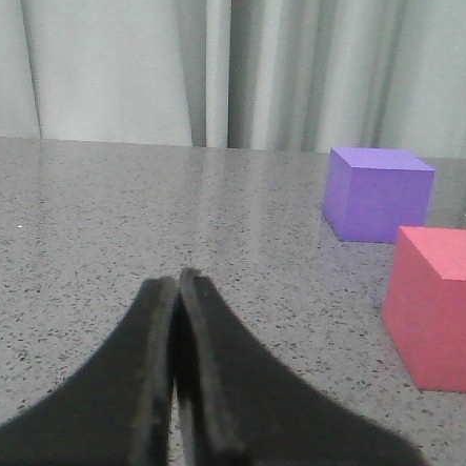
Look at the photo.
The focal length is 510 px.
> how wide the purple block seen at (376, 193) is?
approx. 8.0cm
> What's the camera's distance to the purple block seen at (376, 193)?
approx. 38.4cm
